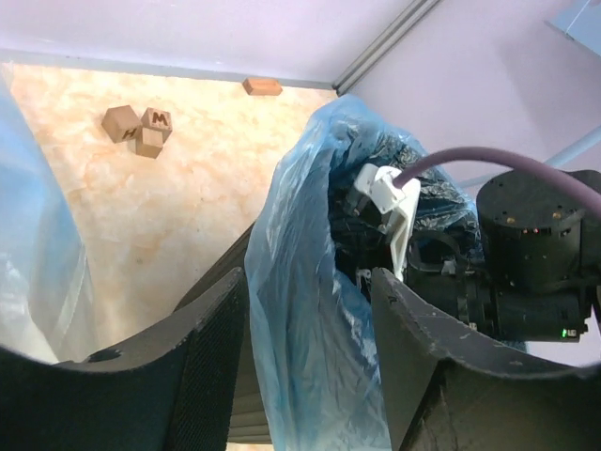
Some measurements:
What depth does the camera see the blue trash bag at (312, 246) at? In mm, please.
The blue trash bag at (312, 246) sits about 206 mm away.
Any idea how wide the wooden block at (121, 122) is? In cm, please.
I'd put it at 4.2 cm.
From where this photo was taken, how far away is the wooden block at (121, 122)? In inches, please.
About 18.7 in from the camera.
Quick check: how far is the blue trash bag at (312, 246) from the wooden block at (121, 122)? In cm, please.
The distance is about 37.3 cm.
